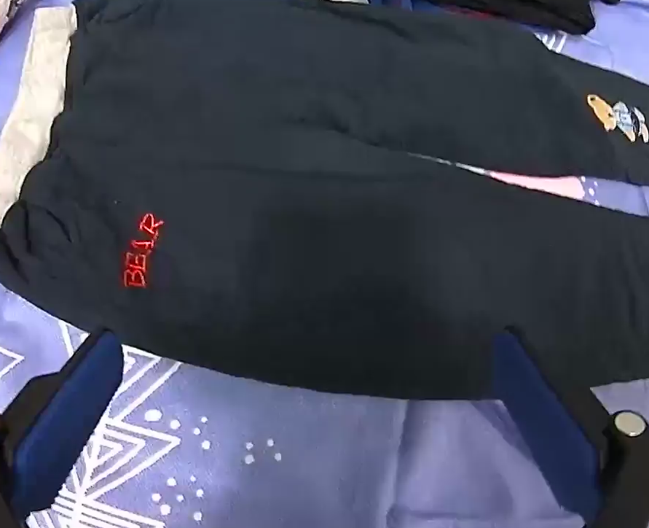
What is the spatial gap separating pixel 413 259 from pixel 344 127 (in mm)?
106

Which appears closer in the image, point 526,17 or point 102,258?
point 102,258

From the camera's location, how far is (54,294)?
24.3cm

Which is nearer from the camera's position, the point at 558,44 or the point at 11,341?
the point at 11,341

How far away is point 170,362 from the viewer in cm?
25.5

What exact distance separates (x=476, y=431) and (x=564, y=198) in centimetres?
19.6

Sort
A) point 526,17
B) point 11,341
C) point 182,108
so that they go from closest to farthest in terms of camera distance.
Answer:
point 11,341 < point 182,108 < point 526,17

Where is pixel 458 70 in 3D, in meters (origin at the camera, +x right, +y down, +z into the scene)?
(0.116, -0.161, 0.344)

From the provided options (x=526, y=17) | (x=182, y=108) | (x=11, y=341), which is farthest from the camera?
(x=526, y=17)

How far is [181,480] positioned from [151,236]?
15.0 cm

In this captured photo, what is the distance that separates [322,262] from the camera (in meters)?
0.280

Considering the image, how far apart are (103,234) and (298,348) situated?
14.2 cm

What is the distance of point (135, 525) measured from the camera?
20.4 cm

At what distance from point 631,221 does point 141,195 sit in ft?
1.295

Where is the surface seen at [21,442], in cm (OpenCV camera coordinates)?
(-5.6, 3.6, 6.5)

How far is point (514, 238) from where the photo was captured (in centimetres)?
30.5

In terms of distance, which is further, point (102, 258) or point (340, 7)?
point (340, 7)

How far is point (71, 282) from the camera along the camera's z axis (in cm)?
24.7

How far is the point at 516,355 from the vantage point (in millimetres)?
103

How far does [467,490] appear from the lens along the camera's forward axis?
240 mm

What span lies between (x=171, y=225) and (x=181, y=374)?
3.68 inches

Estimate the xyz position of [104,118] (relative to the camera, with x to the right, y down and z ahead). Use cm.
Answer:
(-16.1, -10.3, 28.7)

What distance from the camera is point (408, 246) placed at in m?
0.291
